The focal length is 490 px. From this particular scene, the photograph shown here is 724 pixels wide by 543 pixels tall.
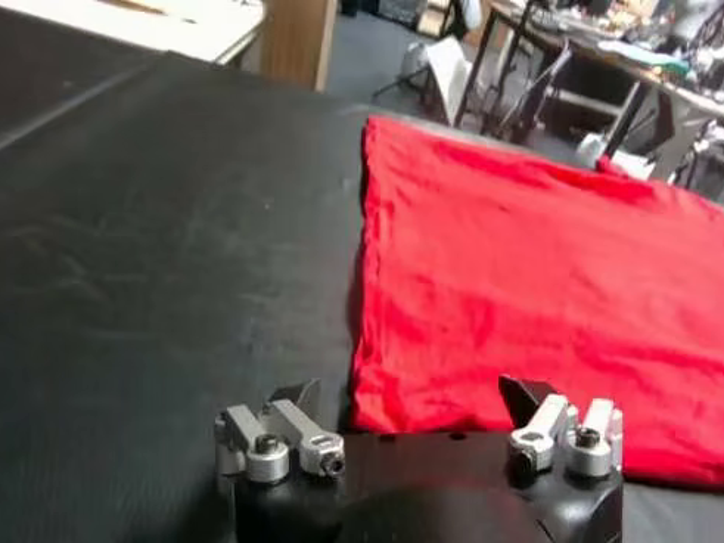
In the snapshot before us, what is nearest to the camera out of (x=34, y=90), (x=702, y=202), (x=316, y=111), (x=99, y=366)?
(x=99, y=366)

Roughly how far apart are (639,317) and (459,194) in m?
0.190

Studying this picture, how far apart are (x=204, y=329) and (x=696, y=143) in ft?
7.296

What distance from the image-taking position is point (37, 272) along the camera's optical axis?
263 mm

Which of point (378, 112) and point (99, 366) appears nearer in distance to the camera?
point (99, 366)

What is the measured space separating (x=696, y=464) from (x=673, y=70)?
73.67 inches

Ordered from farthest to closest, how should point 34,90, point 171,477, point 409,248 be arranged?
point 34,90, point 409,248, point 171,477

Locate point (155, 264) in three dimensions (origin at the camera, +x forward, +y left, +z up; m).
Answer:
(0.288, 0.119, 0.004)

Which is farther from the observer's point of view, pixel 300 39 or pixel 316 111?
pixel 300 39

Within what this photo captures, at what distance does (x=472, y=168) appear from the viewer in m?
0.516

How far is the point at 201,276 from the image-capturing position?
0.948 feet

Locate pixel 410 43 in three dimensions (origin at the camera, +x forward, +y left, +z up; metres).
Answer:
(5.036, -0.517, 2.382)

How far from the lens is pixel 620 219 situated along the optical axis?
503 mm

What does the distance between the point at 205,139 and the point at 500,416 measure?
13.15 inches

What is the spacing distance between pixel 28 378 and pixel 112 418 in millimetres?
41

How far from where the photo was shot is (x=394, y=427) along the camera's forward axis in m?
0.224

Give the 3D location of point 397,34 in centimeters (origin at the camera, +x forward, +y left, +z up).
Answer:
(520.7, -39.0, 255.5)

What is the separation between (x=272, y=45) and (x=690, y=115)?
4.533 ft

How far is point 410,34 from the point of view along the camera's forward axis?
5.391 meters

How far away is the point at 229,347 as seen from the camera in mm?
252

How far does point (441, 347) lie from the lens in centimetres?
28.4

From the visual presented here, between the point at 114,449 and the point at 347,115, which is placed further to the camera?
the point at 347,115

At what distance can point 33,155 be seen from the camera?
13.66 inches
